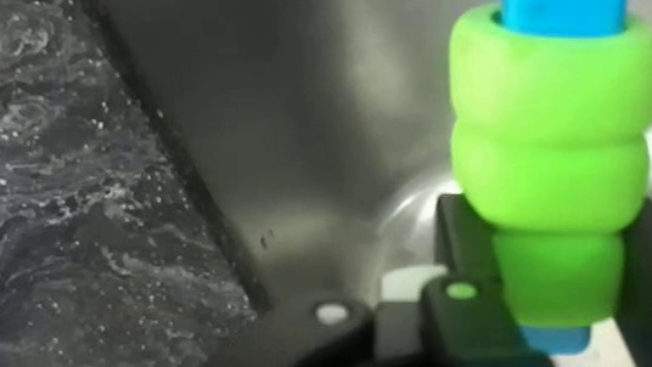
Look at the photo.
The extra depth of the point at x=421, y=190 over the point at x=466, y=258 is 28.6 cm.
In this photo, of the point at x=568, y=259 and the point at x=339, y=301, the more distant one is the point at x=568, y=259.
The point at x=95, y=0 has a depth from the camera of 26.7 cm.
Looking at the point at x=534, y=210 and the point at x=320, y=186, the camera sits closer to the point at x=534, y=210.
